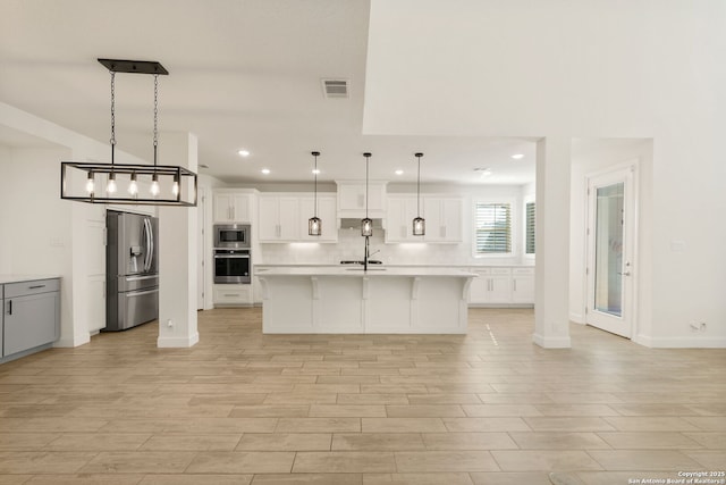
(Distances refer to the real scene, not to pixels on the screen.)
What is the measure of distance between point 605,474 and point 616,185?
4.60m

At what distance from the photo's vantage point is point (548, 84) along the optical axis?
4785mm

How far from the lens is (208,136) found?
4.98 metres

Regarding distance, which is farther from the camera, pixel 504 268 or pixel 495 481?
pixel 504 268

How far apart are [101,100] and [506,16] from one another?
14.3 feet

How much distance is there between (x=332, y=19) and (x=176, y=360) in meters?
3.71

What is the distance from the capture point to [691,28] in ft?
15.2

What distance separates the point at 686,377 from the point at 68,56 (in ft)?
19.5

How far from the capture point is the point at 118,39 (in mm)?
2645

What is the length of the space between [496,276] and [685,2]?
5.02 m

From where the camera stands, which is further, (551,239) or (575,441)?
(551,239)

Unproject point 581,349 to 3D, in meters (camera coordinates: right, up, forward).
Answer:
(2.64, -1.29, 4.75)

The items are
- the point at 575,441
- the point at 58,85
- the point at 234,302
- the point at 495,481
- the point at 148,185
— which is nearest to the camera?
the point at 495,481

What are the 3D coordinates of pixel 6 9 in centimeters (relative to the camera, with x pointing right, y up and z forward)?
(-211, 137, 232)

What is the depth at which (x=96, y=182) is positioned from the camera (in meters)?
5.20

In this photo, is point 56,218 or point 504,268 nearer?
point 56,218

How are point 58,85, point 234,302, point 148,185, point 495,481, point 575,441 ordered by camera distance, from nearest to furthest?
point 495,481
point 575,441
point 58,85
point 148,185
point 234,302

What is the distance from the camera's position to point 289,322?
221 inches

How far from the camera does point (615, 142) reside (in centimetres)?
512

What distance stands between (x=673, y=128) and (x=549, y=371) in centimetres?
345

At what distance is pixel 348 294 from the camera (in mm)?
5656

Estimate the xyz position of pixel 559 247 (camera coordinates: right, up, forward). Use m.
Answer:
(2.39, -0.06, 4.78)

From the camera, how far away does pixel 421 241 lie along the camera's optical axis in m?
8.22
